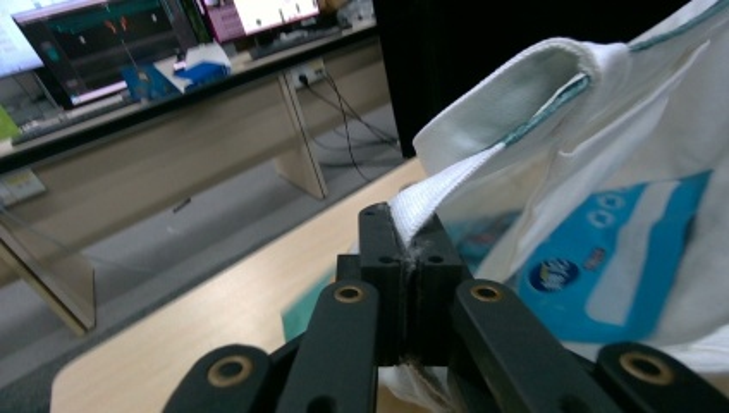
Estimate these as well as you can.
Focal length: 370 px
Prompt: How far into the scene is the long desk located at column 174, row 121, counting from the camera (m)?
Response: 1.449 meters

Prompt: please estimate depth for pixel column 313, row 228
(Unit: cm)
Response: 60.5 centimeters

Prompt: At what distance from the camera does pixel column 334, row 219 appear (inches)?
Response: 24.3 inches

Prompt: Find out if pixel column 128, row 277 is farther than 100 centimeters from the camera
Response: yes

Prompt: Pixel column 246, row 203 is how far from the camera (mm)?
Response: 2233 millimeters

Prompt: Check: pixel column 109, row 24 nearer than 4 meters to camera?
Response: yes

